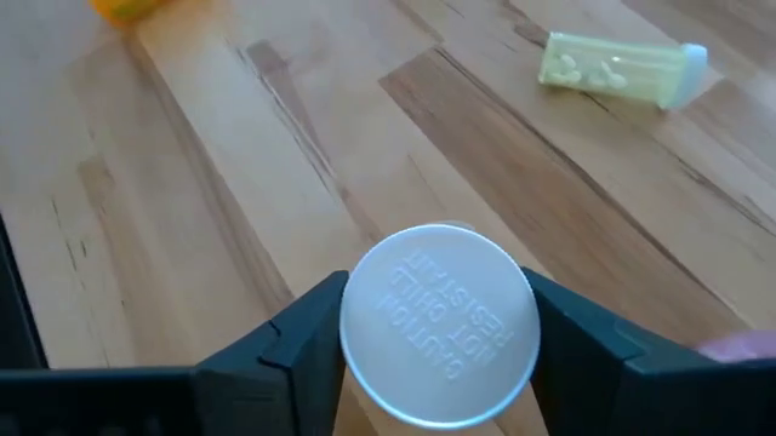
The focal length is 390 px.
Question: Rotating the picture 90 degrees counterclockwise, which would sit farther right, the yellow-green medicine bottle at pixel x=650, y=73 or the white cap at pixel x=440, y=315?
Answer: The white cap

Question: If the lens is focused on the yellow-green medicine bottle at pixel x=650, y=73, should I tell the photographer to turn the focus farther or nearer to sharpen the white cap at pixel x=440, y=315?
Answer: Nearer

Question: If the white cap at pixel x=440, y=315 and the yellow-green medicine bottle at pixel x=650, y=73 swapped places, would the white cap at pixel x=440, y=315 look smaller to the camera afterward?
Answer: Yes

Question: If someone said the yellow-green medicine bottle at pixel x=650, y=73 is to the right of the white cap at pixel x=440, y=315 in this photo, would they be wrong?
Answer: No

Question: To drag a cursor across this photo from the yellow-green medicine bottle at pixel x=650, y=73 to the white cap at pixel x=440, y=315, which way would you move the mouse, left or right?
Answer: Left

